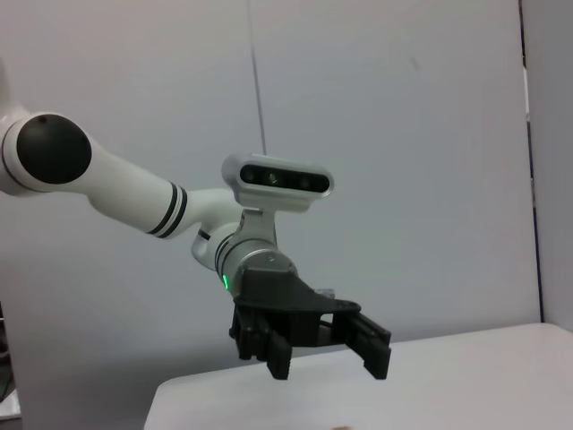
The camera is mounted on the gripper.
How far from the camera would you say the spot at pixel column 457, row 176 is, in metres? Answer: Roughly 0.884 m.
How far is the spot at pixel column 523, row 144 from where the picture was taken, in metres? Answer: Roughly 0.890 m.
The spot at pixel column 446, row 90 is how far from the camera, in metres? Answer: Roughly 0.865 m.
The spot at pixel column 415, row 42 or the spot at pixel column 484, row 391: which one is farther away from the camera? Answer: The spot at pixel column 415, row 42.
Tell me how far it is between the spot at pixel column 415, row 42 and the spot at pixel column 523, row 144. Report lengths in metres. Answer: Roughly 0.243 m.
The spot at pixel column 433, row 270 — depth, in metres? Answer: Roughly 0.896 m.
Work out how far the spot at pixel column 22, row 283 is from the camera's viewpoint. Report lengths in metres. Answer: Roughly 0.813 m.
